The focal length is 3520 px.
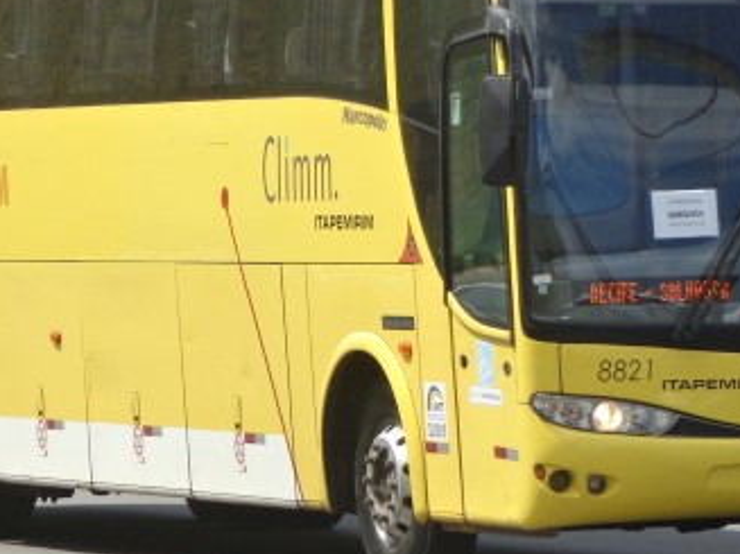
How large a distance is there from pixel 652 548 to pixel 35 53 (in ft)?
14.5

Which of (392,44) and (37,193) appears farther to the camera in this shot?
(37,193)

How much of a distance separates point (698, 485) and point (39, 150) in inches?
235

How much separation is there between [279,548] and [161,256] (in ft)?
8.23

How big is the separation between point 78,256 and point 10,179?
864 mm

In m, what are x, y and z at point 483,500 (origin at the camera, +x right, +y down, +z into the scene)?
(0.49, 0.97, 15.26)

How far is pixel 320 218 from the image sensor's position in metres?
16.9

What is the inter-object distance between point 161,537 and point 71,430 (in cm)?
193

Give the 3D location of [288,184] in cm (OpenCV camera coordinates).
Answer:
(-40, -45, 1717)

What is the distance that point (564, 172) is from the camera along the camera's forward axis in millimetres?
15051

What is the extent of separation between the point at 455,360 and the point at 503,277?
1.85ft

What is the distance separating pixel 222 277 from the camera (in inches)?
705

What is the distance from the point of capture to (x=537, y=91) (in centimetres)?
1508

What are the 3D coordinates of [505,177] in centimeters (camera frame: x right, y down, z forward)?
(57, -42, 1480)

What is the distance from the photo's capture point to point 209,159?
1793 cm

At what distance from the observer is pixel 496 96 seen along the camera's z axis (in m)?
14.8

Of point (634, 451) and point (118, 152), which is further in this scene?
point (118, 152)

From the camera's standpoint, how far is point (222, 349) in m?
18.0

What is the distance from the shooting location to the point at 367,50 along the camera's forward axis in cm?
1641

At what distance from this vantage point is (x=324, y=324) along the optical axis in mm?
16891
